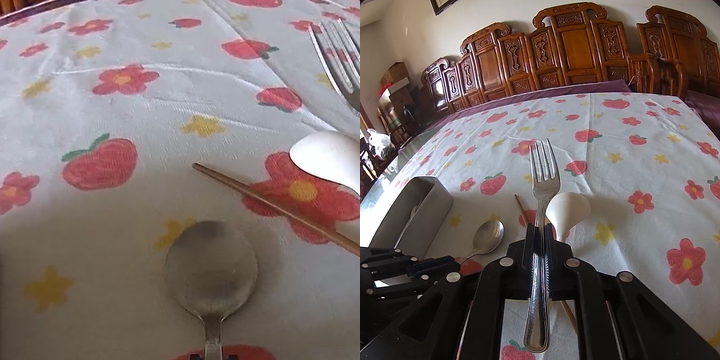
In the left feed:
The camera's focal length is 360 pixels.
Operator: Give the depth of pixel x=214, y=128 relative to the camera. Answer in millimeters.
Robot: 245
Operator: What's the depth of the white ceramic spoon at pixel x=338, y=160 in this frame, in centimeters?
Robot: 18.6
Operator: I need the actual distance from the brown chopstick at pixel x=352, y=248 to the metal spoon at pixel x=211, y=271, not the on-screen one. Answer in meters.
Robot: 0.077
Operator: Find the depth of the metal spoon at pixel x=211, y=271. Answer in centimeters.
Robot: 15.7
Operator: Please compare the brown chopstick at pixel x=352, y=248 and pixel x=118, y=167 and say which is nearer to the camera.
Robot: brown chopstick at pixel x=352, y=248
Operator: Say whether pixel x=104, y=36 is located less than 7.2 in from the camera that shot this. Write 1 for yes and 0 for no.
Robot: 0
